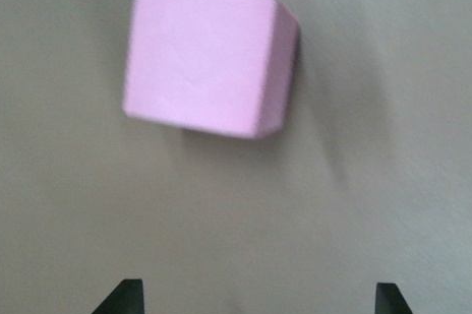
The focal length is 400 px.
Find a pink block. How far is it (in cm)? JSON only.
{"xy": [205, 58], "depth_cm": 17.2}
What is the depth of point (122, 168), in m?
0.253
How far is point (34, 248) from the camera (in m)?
0.275
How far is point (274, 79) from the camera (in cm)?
18.6
